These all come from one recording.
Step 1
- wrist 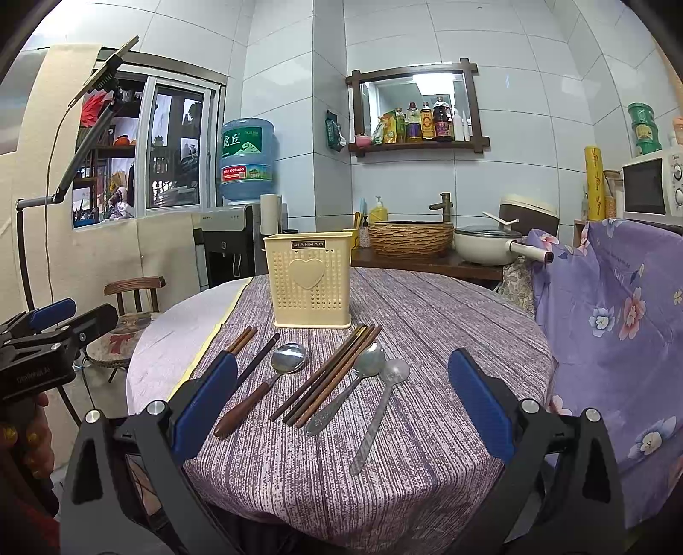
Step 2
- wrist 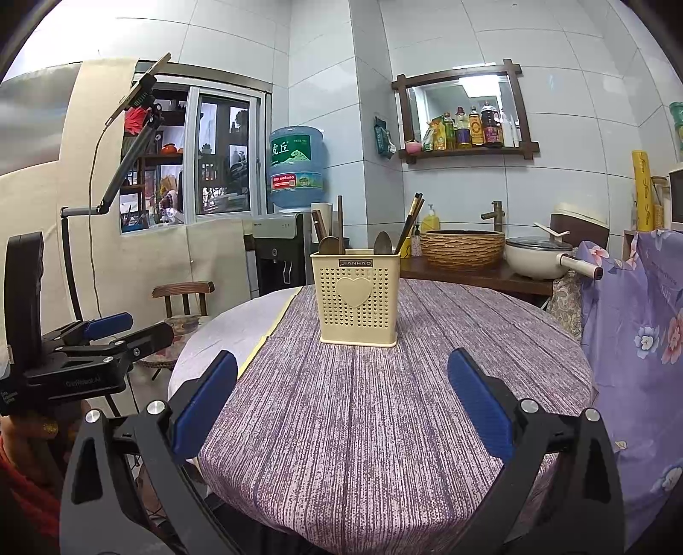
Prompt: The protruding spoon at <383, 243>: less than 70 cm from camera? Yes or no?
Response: Yes.

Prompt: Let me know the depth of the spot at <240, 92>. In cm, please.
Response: 105.5 cm.

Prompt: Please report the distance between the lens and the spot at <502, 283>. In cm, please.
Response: 78.5 cm.

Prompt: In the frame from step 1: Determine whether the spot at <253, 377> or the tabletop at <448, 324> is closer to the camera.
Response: The spot at <253, 377>.

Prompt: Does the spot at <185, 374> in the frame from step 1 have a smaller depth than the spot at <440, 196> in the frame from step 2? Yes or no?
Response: Yes.

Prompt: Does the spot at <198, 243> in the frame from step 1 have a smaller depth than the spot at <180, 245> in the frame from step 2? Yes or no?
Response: No.

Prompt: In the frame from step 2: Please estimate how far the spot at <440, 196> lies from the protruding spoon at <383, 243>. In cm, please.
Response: 105.1 cm.

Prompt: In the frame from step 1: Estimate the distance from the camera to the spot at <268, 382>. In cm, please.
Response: 28.3 cm.

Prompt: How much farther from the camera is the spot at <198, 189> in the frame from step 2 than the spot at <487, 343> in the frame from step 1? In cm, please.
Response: 70.6 cm.

